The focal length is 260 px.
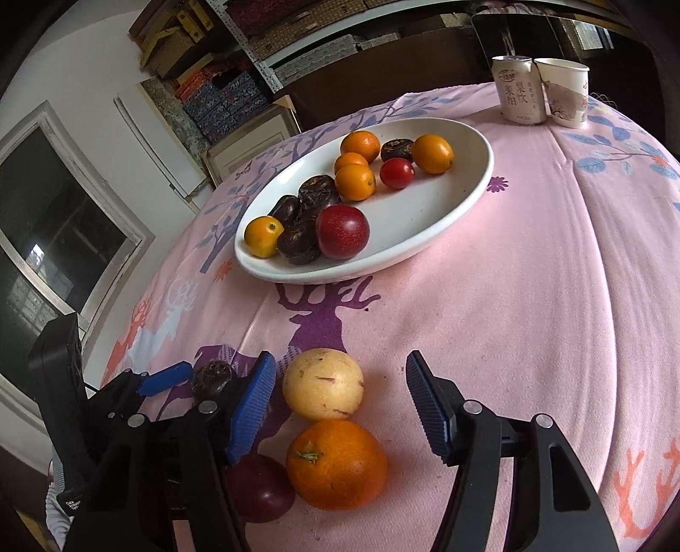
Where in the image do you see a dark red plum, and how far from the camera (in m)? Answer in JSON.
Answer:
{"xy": [258, 487], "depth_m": 0.093}

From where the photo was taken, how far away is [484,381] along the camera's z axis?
0.357ft

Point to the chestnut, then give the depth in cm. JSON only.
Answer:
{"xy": [211, 377], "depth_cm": 16.0}

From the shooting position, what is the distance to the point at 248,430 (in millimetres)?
79

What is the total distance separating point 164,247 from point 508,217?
144.1 centimetres

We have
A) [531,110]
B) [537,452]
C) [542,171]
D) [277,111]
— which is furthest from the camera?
[277,111]

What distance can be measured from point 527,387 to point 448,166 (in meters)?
0.184

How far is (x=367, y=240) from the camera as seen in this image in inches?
7.11

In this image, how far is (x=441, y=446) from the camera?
2.61 inches

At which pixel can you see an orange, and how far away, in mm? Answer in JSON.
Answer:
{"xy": [335, 465], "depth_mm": 85}

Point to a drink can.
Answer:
[518,90]

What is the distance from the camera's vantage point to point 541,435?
0.175 feet

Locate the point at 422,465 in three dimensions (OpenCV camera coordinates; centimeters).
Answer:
(3.8, 8.2, 9.8)

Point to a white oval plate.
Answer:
(445, 213)

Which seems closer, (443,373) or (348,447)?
(348,447)

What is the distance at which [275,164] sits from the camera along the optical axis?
0.462 meters

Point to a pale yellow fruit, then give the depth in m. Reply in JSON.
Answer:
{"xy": [324, 384], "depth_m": 0.116}

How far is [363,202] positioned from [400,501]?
23.1 centimetres

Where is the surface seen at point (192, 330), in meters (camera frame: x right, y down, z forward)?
(-0.164, 0.045, 0.253)

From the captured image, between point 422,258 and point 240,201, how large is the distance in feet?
1.261

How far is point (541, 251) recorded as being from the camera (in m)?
0.129

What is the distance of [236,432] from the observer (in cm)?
6.9

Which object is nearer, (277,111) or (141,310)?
(141,310)
